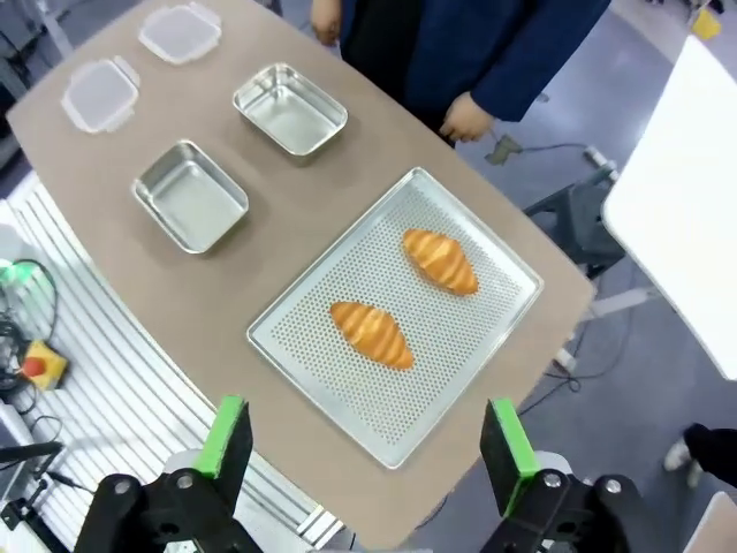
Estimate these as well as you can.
Find the distance between the tray seen at <484, 347> and the surface at <297, 226>.
36.0 cm

The surface at <418, 377> and the surface at <210, 21>: which is further from the camera?
the surface at <210, 21>

the camera and the tray seen at <484, 347> more than 140 cm apart? True or false?
false

How distant is the surface at <210, 21> from the surface at <637, 255>?
103.7 cm

Who is nearer to the camera, the surface at <629, 348> or the surface at <297, 226>?
the surface at <297, 226>

Is the surface at <637, 255> further away from the camera than the surface at <226, 290>? True or false?
true

